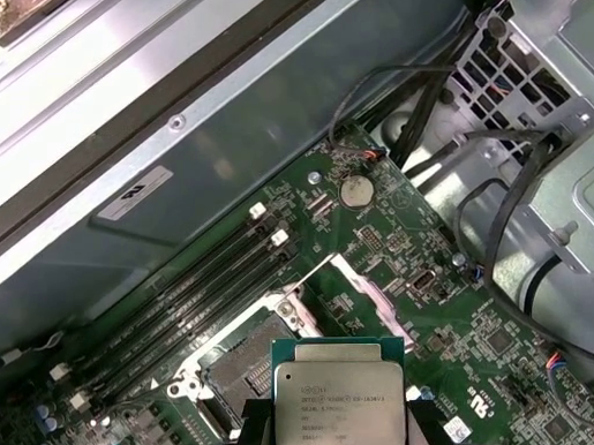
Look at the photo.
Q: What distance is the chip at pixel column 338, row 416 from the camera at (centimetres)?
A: 14.8 centimetres
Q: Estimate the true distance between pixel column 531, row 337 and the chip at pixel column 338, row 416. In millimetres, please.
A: 173 millimetres
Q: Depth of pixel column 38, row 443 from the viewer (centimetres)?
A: 27.3 centimetres
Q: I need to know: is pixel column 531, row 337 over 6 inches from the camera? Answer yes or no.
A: yes
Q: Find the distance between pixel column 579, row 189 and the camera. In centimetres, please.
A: 19.5 centimetres
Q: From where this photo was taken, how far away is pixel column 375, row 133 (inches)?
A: 11.9 inches
